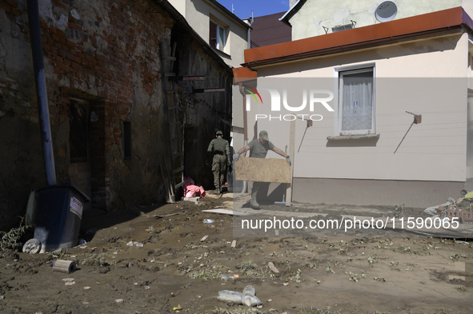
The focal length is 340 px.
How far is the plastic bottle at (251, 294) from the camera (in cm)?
250.7
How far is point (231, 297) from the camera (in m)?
2.578
